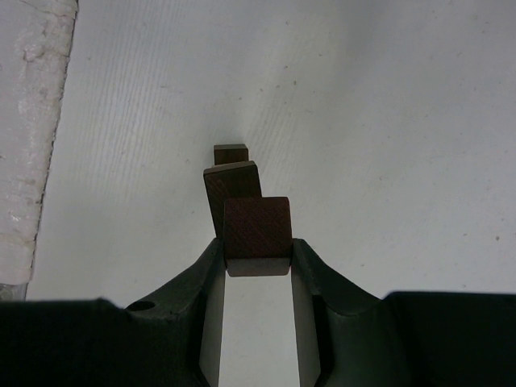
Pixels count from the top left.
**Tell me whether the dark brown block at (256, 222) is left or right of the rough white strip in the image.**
Right.

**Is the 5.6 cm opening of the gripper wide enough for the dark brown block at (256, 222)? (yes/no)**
Yes.

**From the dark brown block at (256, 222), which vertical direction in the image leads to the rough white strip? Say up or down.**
Up.

